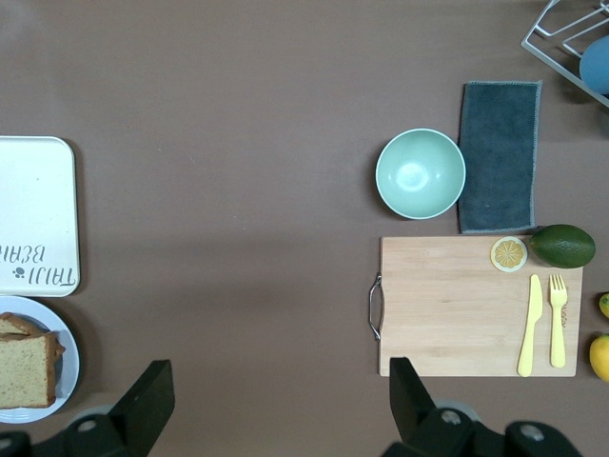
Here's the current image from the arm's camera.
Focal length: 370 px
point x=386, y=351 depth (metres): 0.613
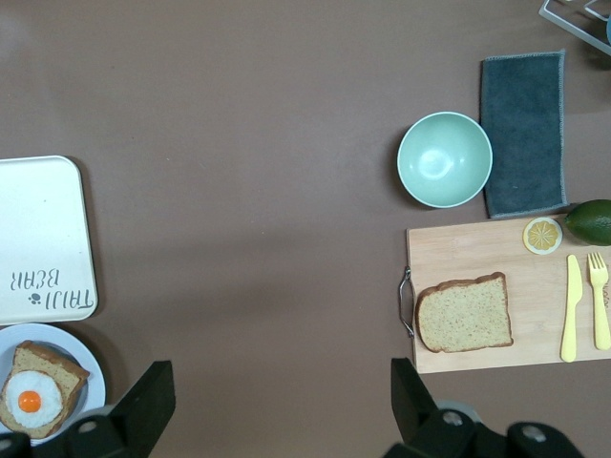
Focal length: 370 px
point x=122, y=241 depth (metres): 0.591
